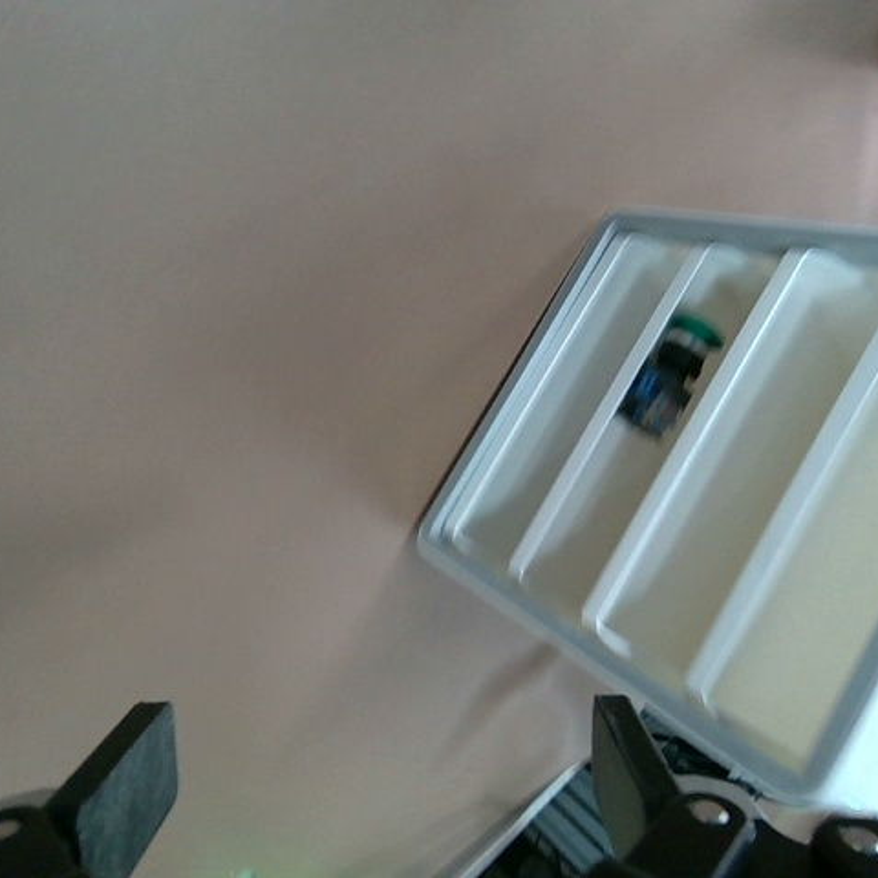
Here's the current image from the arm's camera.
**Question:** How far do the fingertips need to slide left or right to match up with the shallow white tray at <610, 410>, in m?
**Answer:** 0.124 m to the right, approximately.

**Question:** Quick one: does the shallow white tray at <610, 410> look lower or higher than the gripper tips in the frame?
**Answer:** The shallow white tray at <610, 410> is higher in the frame.

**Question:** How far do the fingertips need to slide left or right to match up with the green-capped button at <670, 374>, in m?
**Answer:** 0.160 m to the right, approximately.

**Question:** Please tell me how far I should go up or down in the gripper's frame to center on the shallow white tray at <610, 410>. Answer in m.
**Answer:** It's 0.060 m up in the gripper's frame.

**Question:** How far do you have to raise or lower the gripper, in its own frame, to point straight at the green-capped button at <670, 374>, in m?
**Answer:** Shift 0.083 m up.

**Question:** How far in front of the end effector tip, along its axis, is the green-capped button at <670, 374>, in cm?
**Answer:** Approximately 29.0 cm.

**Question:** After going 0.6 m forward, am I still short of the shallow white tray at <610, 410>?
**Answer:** No.

